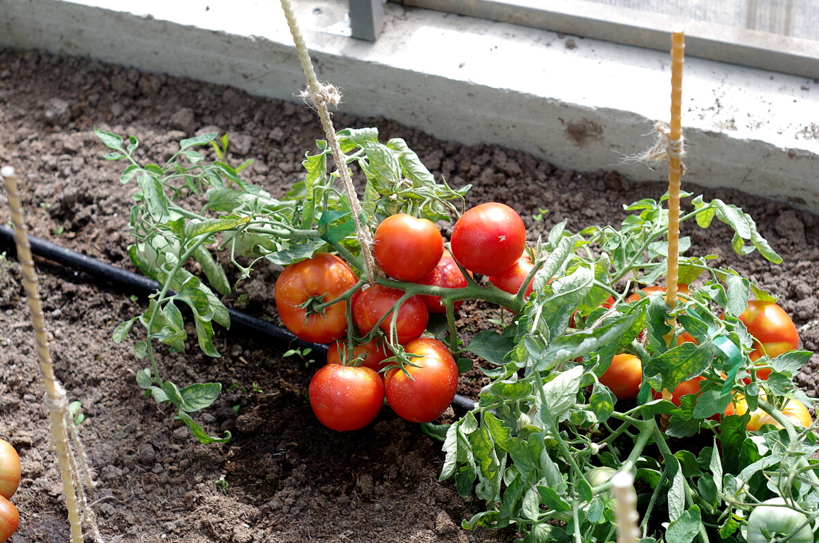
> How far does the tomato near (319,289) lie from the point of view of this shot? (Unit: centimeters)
110.5 cm.
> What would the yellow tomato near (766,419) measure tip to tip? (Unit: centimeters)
7.4 cm.
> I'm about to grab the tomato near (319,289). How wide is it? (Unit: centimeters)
8.2 cm.
